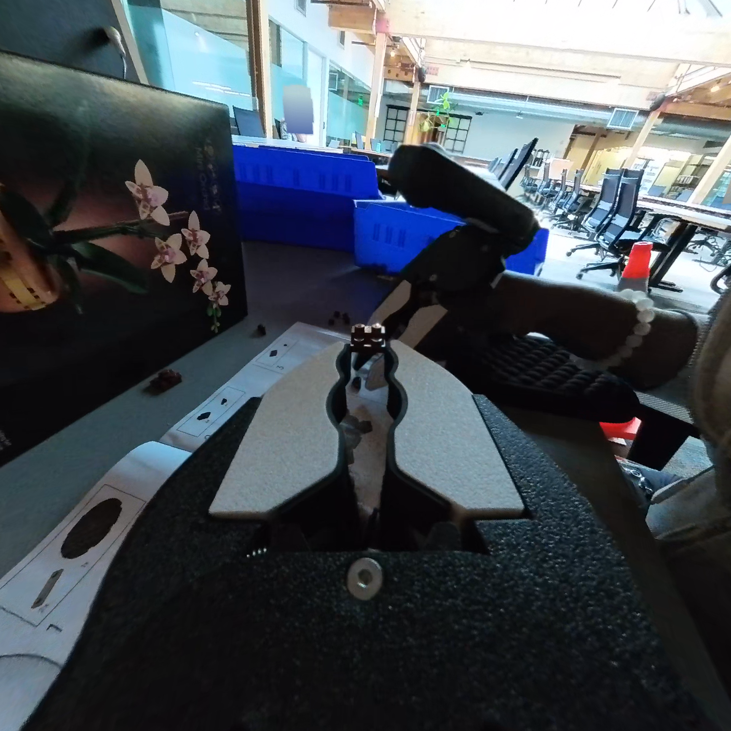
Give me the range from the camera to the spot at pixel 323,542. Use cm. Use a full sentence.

Seen from the camera, the spot at pixel 323,542 lies at a depth of 16.3 cm.

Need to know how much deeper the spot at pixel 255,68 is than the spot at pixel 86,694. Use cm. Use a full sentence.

The front-to-back separation from the spot at pixel 86,694 back to the spot at pixel 255,68 is 362.5 cm.

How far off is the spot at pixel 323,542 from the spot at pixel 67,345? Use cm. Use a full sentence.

The direct distance between the spot at pixel 67,345 and the spot at pixel 323,542 works out to 19.5 cm.

